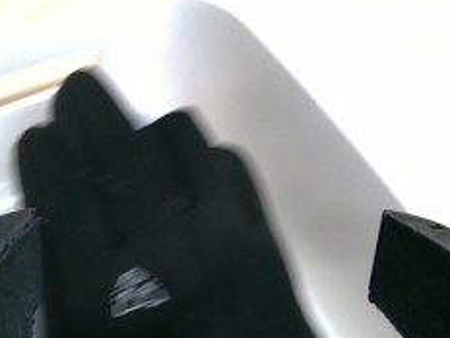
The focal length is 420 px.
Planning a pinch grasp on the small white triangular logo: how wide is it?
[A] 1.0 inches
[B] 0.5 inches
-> A
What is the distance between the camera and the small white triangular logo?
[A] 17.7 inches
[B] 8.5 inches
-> B
